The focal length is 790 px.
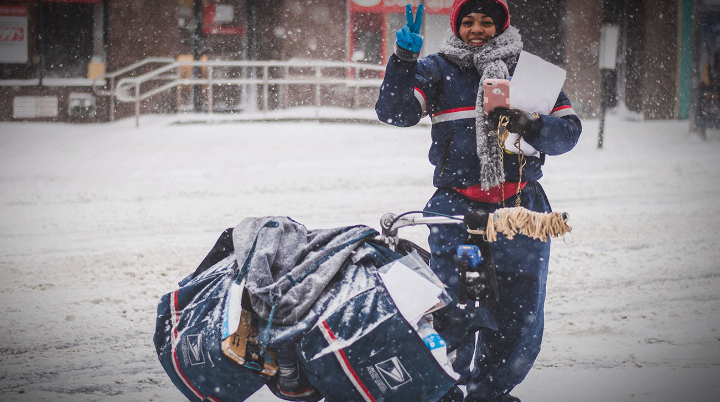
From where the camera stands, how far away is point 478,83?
3.13 meters

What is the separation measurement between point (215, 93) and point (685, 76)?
1178 centimetres

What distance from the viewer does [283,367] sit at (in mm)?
2630

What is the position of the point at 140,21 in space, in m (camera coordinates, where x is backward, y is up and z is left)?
(-15.95, 3.58, 4.38)

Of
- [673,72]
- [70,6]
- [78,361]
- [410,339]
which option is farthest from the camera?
[673,72]

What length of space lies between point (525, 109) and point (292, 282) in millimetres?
1164

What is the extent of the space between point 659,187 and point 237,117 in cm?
752

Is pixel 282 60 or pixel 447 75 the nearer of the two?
pixel 447 75

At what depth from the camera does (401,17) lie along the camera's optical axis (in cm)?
1738

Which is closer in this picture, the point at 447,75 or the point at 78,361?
the point at 447,75

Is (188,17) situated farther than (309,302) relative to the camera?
Yes

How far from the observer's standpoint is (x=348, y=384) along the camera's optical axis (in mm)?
2556

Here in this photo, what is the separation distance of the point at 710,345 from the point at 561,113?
81.7 inches

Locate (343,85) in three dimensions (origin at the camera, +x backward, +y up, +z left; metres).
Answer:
(-16.99, 2.47, 0.34)

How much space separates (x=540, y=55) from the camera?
1873cm

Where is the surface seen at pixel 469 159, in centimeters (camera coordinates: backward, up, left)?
(-317, 17, -44)

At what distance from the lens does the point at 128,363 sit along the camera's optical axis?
4.22m

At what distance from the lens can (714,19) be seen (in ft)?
48.8

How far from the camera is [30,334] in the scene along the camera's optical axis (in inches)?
185

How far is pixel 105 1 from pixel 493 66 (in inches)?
555

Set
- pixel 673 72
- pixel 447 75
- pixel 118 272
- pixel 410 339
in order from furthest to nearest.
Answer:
pixel 673 72
pixel 118 272
pixel 447 75
pixel 410 339

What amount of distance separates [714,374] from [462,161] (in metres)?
1.84

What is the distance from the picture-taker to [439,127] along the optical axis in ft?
10.6
